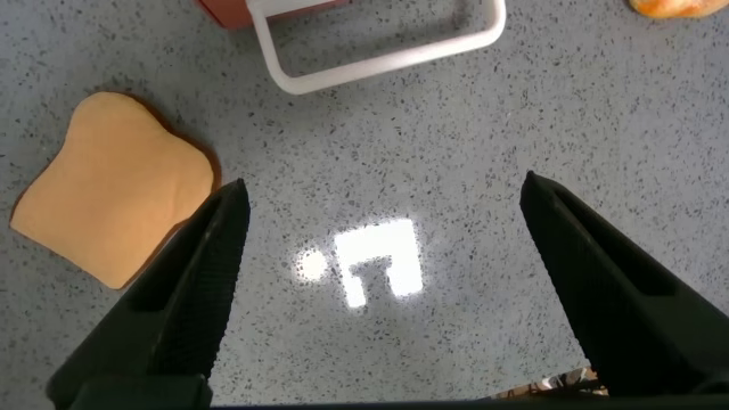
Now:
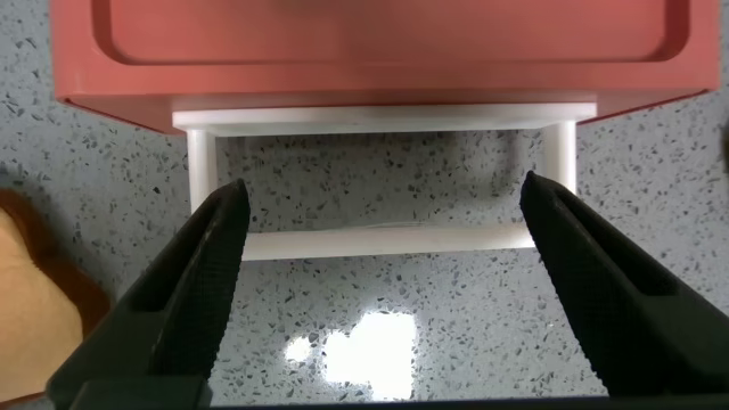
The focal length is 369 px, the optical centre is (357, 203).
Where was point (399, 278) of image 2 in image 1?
[402, 101]
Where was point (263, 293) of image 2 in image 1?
[314, 130]
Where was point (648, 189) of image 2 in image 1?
[562, 2]
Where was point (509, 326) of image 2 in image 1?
[481, 120]
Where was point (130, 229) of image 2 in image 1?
[213, 105]
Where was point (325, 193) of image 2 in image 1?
[340, 51]
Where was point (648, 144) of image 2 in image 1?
out of view
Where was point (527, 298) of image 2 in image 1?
[490, 98]
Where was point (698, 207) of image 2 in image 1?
[599, 9]
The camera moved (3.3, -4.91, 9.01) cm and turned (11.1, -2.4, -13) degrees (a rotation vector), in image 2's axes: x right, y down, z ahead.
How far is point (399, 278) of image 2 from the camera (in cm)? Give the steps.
In image 1: (402, 101)
Lens distortion: small
Without the rotation = (402, 101) rotated by (-11.1, 2.4, 13) degrees = (429, 188)
Shift in y = 188 - 278 = -90 px
Pixels from centre = 188 - 203 = -15 px
Depth = (focal length · move down - pixels from centre · move ahead) / shift = (369 · (-4.91) - (-15) · 9.01) / (-90) = (-1811.79 - (-135.15)) / (-90) = -1676.64 / (-90) = 18.6 cm
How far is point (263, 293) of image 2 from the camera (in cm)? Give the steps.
In image 1: (314, 130)
Lens distortion: small
Without the rotation = (314, 130) rotated by (-11.1, 2.4, 13) degrees = (339, 196)
Shift in y = 196 - 293 = -97 px
Pixels from centre = 196 - 203 = -7 px
Depth = (focal length · move down - pixels from centre · move ahead) / shift = (369 · (-4.91) - (-7) · 9.01) / (-97) = (-1811.79 - (-63.07)) / (-97) = -1748.72 / (-97) = 18.0 cm
